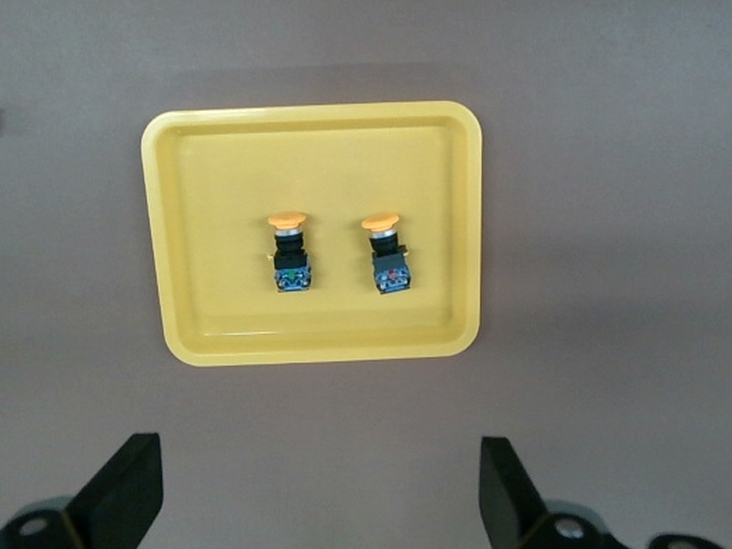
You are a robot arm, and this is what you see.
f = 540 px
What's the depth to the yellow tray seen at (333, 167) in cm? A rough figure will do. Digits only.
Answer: 56
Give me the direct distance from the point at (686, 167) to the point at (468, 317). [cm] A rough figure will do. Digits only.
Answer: 28
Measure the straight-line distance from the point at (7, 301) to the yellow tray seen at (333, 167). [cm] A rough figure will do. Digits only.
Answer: 39
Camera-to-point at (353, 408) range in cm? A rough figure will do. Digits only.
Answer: 63
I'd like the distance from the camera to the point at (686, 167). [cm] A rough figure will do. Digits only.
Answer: 56
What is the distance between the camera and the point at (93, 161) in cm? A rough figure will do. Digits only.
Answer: 55
